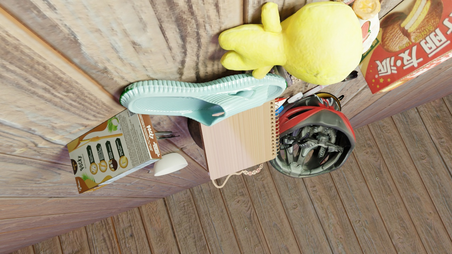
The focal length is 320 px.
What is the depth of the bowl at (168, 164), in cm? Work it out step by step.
Endpoints: (153, 172), (186, 161)
Actual size ≈ 11.6 cm
Size in the image = √((186 - 153)² + (172 - 161)²) = 35 px
Depth = focal length × actual size / size in the image = 320 × 11.6 / 35 = 106.1 cm
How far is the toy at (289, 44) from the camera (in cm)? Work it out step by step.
Endpoints: (219, 43), (362, 43)
Actual size ≈ 19.6 cm
Size in the image = 362 - 219 = 143 px
Depth = focal length × actual size / size in the image = 320 × 19.6 / 143 = 43.9 cm
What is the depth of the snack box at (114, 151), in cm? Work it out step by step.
Endpoints: (72, 169), (154, 131)
Actual size ≈ 16.7 cm
Size in the image = √((154 - 72)² + (169 - 131)²) = 90 px
Depth = focal length × actual size / size in the image = 320 × 16.7 / 90 = 59.4 cm
